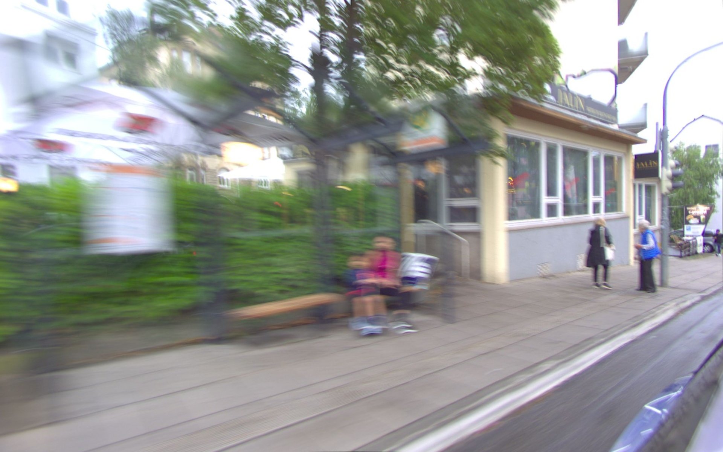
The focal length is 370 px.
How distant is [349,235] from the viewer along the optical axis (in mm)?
5467

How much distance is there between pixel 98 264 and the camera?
381cm

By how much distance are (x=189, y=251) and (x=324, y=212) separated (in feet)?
5.67

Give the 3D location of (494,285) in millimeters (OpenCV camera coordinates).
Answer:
(3066, 1362, 8314)

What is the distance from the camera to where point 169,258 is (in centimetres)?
432

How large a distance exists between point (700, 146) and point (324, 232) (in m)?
61.0

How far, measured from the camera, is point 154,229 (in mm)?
4157

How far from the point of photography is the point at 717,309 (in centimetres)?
701

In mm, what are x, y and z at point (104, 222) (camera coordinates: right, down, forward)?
(-2364, 5, 3506)

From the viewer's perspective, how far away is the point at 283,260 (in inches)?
188

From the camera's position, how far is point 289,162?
37.6 feet

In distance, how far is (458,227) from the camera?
9.16 meters

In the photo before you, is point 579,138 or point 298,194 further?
point 579,138

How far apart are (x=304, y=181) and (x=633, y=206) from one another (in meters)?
19.0

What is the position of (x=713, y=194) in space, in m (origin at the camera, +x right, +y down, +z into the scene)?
(44.09, -3.17, 46.27)

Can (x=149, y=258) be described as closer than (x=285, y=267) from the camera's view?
Yes

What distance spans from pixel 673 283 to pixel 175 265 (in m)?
11.9

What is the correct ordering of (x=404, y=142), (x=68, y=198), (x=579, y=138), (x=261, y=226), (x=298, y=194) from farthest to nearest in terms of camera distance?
(x=579, y=138) → (x=404, y=142) → (x=298, y=194) → (x=261, y=226) → (x=68, y=198)

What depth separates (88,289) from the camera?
375cm

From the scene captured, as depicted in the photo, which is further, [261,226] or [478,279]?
[478,279]

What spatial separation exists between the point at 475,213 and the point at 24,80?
338 inches

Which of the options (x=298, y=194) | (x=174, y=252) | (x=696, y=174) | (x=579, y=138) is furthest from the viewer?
(x=696, y=174)

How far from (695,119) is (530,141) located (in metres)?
59.1
